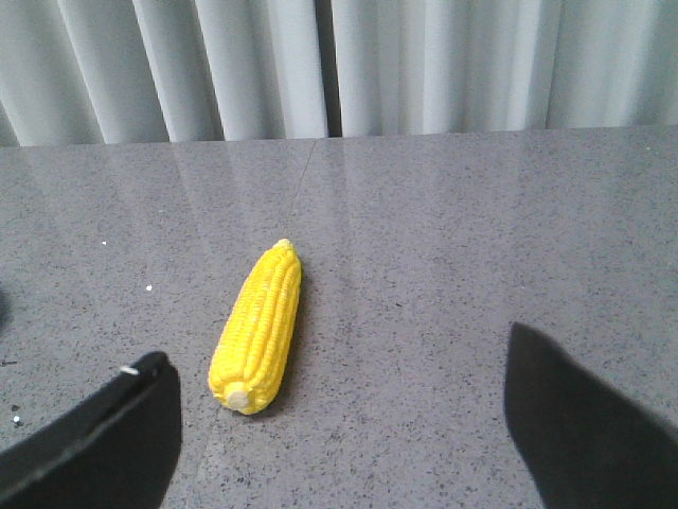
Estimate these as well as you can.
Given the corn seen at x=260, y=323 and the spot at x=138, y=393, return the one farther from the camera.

The corn seen at x=260, y=323

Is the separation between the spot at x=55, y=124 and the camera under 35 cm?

No

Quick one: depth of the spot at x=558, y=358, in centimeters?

Roughly 10.2 cm

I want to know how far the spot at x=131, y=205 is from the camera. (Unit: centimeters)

Roughly 62.6 cm

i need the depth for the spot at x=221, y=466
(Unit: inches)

Roughly 13.0 in

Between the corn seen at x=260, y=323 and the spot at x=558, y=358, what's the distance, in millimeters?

Roughly 282 mm

